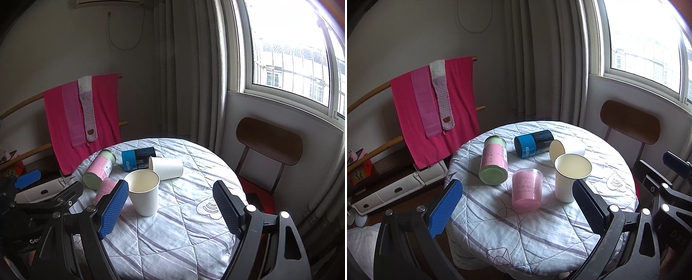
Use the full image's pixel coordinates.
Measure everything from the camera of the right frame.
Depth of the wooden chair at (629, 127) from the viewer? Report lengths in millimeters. 600
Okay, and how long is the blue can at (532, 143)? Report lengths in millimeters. 120
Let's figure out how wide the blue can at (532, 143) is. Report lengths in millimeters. 62
